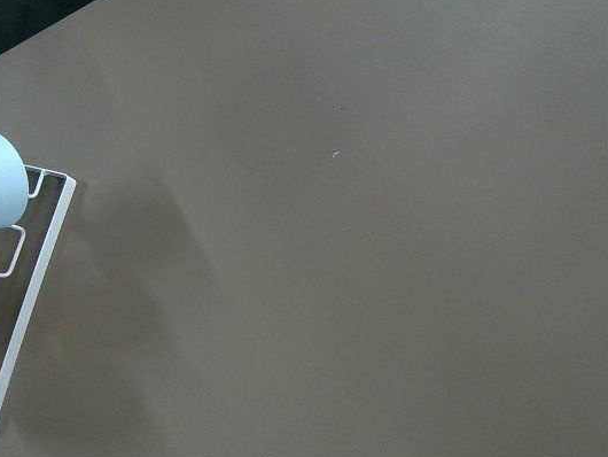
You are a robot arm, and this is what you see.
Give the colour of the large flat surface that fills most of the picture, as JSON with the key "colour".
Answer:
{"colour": "greyish brown"}
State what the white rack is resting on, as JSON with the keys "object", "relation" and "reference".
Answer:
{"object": "white rack", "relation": "on", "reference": "greyish-brown surface"}
the depth at the cup rack @ (28,306)?
Answer:
46 cm
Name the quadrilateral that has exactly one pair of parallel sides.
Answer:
A trapezoid (trapezium in British English)
Looking at this photo, what's the depth of point (600,418)?
Answer:
39 cm
Are the camera and point (497,249) less than 100 cm apart? (yes/no)
Answer:
yes
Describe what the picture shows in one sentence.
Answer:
A mostly empty greyish-brown surface is seen from above, with part of a white rack and a pale rounded object at the left edge and a dark area in the top-left corner.
what depth is point (484,17) at
Answer:
48 cm
